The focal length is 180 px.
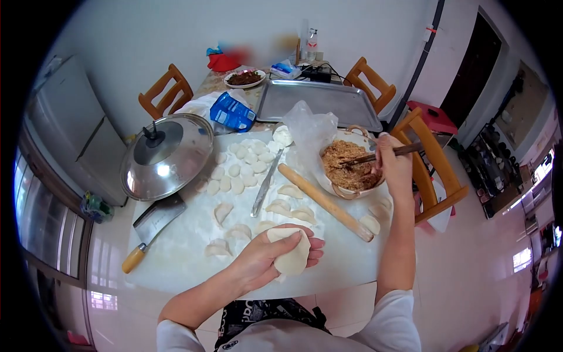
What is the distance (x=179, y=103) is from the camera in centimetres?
97.3

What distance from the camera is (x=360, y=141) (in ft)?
1.531

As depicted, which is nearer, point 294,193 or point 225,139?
point 294,193

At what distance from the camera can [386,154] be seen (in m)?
0.263

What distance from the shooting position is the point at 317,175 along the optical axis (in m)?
0.381

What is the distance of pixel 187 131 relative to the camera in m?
0.400

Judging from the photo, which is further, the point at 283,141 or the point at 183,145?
the point at 283,141

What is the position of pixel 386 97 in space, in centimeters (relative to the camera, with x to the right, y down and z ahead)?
(43.9, -40.8, 68.1)

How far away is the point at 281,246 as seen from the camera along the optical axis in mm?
240

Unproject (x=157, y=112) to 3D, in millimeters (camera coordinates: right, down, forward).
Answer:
(-694, -380, 687)

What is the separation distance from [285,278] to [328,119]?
13.89 inches

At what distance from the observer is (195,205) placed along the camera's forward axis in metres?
0.404

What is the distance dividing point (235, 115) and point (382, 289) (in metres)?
0.626

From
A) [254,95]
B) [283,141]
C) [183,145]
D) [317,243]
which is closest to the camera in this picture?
[317,243]

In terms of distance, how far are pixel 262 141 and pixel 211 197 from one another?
22.0 cm

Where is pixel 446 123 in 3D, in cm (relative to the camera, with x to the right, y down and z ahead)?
(132.8, -53.1, 104.3)

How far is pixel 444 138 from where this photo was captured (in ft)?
3.596

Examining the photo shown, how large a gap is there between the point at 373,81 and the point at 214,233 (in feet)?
3.314

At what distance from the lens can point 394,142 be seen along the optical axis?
264mm

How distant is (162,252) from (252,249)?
272 mm

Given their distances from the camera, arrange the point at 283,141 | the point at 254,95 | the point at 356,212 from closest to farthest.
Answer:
the point at 356,212 < the point at 283,141 < the point at 254,95

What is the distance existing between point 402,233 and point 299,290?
233 mm
